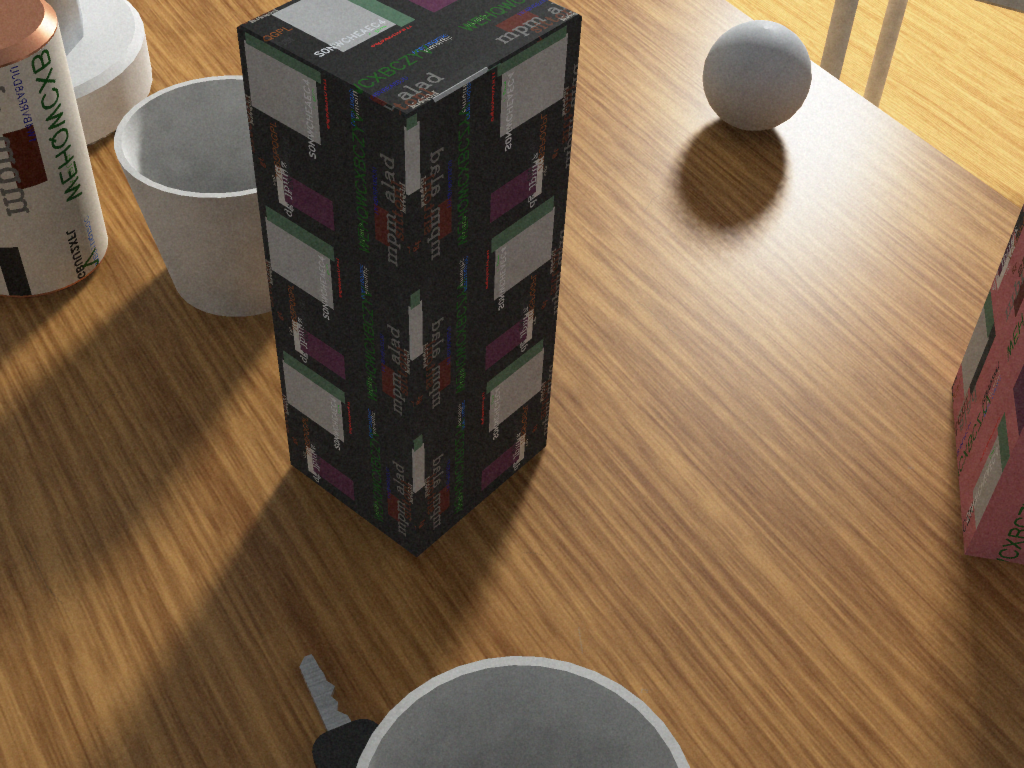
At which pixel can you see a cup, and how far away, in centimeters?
(199,158), 59.3 centimeters

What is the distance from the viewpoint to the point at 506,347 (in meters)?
0.461

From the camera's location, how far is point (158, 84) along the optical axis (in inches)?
27.93

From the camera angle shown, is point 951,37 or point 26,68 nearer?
point 26,68

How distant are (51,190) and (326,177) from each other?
8.26 inches

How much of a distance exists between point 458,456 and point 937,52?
2037 mm

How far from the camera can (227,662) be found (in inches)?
17.84

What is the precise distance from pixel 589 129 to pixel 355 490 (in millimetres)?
287

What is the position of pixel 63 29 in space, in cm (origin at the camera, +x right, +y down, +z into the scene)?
(-22.6, -17.8, 65.4)

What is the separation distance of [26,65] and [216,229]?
9.5cm

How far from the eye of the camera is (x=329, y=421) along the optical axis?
47.6 centimetres

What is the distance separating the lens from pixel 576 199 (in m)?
0.650

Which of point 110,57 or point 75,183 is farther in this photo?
point 110,57

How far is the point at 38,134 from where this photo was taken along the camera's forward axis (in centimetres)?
52.9

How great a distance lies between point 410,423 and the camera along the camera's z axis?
0.437 meters

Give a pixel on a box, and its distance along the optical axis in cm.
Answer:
[413,241], 38.2 cm

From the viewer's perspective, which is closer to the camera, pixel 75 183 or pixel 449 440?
pixel 449 440

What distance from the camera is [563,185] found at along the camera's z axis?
17.15 inches

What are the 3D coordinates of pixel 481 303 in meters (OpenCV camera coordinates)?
(-0.010, -0.027, 0.432)
